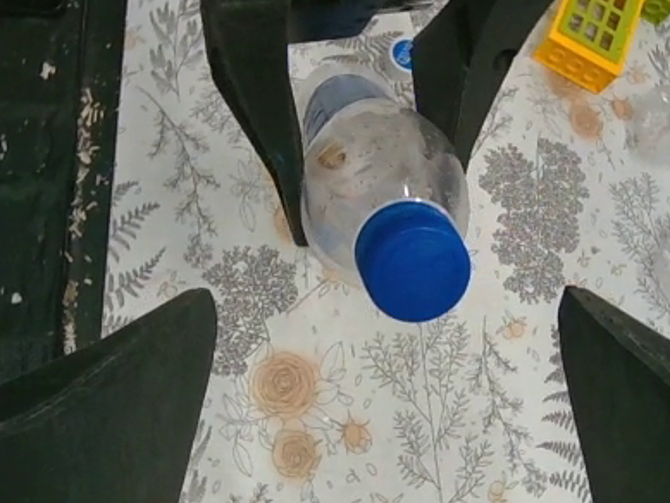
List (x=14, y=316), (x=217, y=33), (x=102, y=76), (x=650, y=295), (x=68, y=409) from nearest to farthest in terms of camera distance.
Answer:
(x=68, y=409), (x=217, y=33), (x=14, y=316), (x=102, y=76), (x=650, y=295)

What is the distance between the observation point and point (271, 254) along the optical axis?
1.463 ft

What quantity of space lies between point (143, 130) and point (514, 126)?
0.268 meters

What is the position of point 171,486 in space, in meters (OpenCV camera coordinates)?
(-0.029, 0.041, 0.124)

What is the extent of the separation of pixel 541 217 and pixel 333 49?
0.198 meters

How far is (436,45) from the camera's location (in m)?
0.241

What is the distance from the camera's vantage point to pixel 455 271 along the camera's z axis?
181 millimetres

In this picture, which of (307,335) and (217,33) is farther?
(307,335)

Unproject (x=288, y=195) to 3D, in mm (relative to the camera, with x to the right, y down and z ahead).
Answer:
(-16, -20, 243)

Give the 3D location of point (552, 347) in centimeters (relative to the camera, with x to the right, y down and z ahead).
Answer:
(15.2, 6.7, 46.8)

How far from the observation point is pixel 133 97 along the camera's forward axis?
0.454 meters

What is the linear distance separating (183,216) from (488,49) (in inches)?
10.86

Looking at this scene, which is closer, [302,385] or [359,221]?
[359,221]

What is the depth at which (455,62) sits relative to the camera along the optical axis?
0.733 ft

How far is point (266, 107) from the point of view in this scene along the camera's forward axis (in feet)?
0.698

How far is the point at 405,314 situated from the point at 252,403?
0.845 feet

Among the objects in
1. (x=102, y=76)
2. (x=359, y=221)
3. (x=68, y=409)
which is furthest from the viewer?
(x=102, y=76)

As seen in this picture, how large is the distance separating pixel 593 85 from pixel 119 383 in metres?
0.506

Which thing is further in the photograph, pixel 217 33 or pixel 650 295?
pixel 650 295

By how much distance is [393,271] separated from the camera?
0.179 metres

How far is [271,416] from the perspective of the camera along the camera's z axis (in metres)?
0.422

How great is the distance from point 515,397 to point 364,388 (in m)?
0.105

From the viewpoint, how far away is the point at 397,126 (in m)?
0.226
